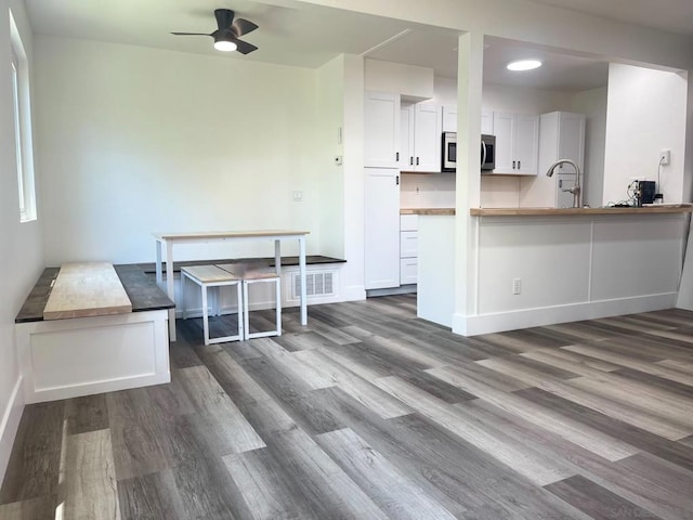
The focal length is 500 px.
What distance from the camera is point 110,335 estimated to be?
2.71m

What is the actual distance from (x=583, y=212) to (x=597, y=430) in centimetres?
239

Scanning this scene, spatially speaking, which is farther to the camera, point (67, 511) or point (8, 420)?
point (8, 420)

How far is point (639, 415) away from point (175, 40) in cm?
465

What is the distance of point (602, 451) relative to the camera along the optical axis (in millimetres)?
2018

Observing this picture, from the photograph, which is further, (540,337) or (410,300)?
(410,300)

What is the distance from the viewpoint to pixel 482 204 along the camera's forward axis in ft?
22.1

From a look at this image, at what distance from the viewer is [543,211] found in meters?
3.96

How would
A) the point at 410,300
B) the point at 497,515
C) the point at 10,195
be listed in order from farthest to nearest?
1. the point at 410,300
2. the point at 10,195
3. the point at 497,515

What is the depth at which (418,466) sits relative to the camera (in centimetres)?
191

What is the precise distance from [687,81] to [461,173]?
2734 mm

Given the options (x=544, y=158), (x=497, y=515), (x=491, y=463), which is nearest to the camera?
(x=497, y=515)

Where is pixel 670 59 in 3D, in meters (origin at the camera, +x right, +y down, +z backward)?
(3.00, -1.86, -4.61)

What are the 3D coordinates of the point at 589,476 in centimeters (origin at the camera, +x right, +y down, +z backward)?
(89, 79, -183)

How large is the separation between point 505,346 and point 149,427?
240 centimetres

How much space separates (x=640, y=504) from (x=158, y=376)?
237 centimetres

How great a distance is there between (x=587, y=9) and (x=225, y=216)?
12.5ft

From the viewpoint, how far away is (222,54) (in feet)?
16.6

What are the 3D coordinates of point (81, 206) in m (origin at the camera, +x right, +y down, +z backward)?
(-2.49, -0.50, -4.68)

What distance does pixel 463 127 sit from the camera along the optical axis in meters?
3.74

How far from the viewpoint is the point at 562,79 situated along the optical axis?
637 cm

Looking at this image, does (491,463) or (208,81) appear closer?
(491,463)

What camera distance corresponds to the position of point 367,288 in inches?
216
